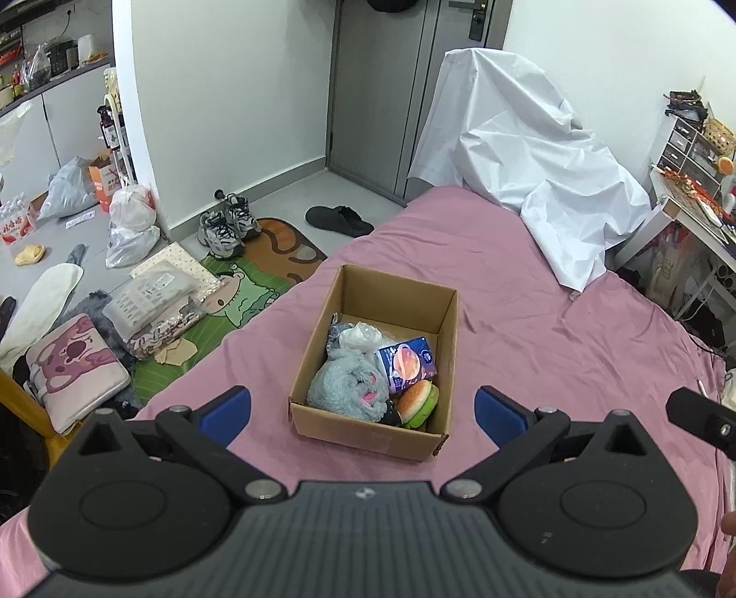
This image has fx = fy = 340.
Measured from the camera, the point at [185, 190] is 117.2 cm away.
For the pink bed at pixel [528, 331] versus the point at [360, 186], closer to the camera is the pink bed at pixel [528, 331].
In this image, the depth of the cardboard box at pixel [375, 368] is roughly 37.5 cm.
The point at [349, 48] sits 122.7 cm from the camera.
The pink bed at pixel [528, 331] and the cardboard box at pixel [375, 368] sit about 27.9 cm from each other.
